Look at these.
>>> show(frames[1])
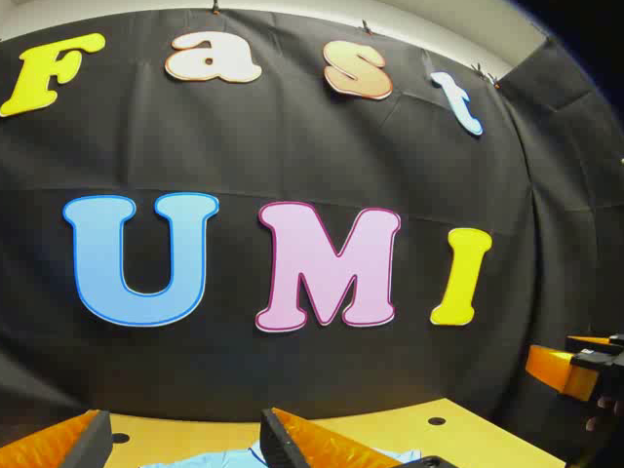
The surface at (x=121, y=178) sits 0.570 meters from the camera.
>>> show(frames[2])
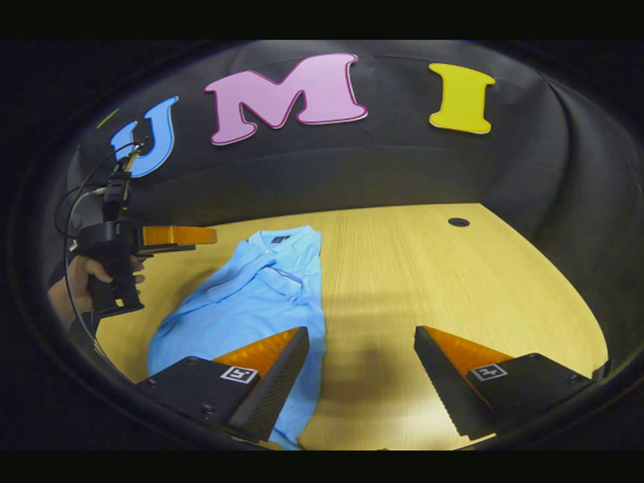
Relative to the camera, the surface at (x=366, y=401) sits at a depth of 0.153 meters.
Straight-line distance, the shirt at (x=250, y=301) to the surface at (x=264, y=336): 0.092 meters.
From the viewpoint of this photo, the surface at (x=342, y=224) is 0.550 meters away.
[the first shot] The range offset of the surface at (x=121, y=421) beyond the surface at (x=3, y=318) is 0.115 meters.
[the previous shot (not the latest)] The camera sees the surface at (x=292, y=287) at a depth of 0.671 meters.
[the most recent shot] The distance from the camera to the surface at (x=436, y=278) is 0.304 meters.
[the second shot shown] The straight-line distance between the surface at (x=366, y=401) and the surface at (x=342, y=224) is 0.472 meters.
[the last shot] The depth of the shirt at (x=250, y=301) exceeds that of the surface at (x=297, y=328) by 0.196 meters.
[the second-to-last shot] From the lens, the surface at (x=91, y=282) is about 0.521 meters away.
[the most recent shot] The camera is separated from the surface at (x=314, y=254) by 0.443 meters.
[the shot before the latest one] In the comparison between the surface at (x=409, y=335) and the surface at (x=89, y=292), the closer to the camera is the surface at (x=89, y=292).
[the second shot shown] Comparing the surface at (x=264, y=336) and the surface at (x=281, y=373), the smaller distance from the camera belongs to the surface at (x=281, y=373).
